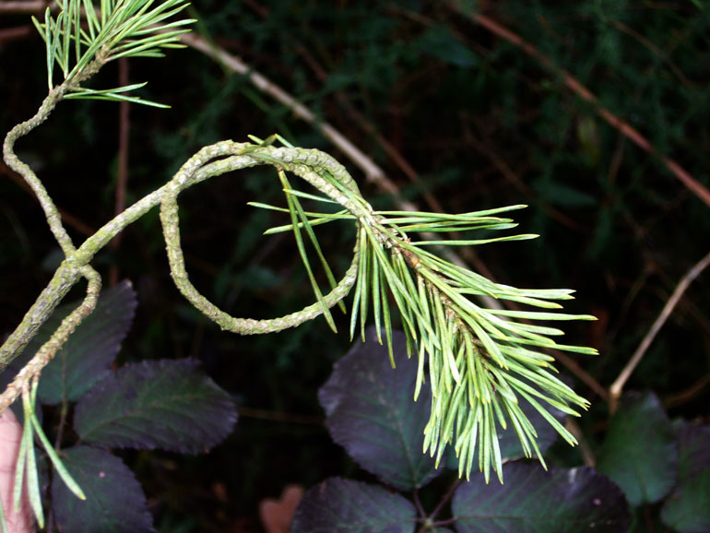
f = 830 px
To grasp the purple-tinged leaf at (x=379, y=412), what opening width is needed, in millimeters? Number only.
49

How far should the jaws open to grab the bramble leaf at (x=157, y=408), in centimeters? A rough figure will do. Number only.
4

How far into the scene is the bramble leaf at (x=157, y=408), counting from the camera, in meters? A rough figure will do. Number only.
0.38

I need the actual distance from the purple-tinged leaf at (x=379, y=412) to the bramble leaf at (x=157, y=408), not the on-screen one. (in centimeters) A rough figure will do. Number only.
10

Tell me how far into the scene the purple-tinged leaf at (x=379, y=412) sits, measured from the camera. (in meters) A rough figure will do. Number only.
0.38

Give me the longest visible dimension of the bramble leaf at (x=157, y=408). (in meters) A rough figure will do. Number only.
0.07

